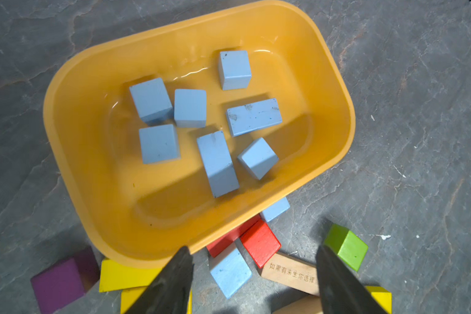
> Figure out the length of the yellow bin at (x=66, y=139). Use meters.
~0.246 meters
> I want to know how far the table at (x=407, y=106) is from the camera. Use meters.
~0.319 meters
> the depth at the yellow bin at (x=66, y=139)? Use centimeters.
~14.9 centimeters
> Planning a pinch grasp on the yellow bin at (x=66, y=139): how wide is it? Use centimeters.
~16.5 centimeters
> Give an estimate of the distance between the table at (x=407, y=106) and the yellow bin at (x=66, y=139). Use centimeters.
~41.3 centimeters
